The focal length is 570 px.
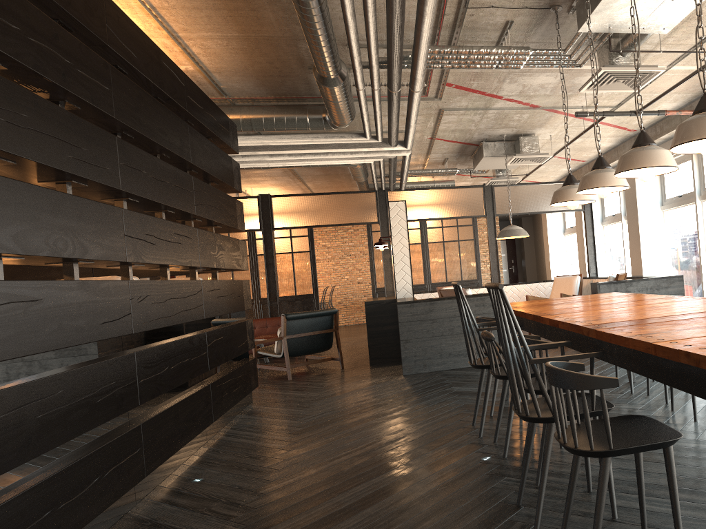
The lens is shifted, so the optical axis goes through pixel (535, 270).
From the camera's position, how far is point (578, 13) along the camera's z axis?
172 inches

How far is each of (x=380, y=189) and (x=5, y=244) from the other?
8497mm

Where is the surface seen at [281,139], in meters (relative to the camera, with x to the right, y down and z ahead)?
(-2.81, -1.45, 6.36)

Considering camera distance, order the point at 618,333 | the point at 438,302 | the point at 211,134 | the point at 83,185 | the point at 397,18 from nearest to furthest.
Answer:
the point at 618,333, the point at 83,185, the point at 397,18, the point at 211,134, the point at 438,302

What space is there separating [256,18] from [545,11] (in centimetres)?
217

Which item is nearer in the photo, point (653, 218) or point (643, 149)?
point (643, 149)

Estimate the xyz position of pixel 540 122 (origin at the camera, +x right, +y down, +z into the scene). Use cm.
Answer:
(7, -207, 806)

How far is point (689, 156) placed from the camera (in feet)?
28.5

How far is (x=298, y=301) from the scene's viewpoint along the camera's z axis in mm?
11063

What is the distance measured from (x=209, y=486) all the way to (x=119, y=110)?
2.15 m

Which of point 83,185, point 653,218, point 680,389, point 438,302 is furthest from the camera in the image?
point 653,218

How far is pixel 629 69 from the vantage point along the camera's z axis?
4.96 m

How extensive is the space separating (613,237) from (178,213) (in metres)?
8.86

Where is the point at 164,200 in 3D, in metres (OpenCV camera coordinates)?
(-2.36, -0.45, 3.66)

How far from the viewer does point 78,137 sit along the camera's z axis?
2.68 metres

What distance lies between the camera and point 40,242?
2313mm

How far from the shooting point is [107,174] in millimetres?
2925

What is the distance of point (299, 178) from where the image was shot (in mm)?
10630

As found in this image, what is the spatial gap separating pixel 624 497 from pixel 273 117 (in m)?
5.26

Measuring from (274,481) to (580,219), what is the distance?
970cm

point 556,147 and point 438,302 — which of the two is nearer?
point 438,302

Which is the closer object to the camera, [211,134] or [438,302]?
[211,134]

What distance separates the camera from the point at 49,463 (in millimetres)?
2343
